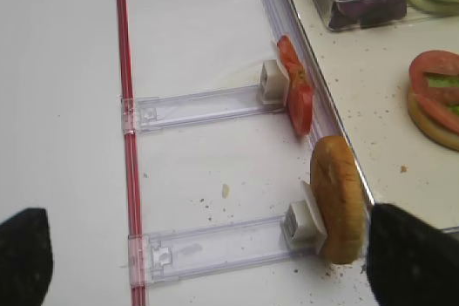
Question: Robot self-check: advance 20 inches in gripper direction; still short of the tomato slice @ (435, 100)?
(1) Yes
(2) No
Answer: 2

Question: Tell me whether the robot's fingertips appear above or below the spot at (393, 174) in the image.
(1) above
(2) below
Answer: 2

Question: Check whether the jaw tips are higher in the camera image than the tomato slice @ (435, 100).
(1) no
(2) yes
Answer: 1

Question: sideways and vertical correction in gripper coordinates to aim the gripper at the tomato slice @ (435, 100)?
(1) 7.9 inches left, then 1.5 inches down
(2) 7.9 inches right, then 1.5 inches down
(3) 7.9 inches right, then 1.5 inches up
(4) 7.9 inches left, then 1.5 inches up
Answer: 2

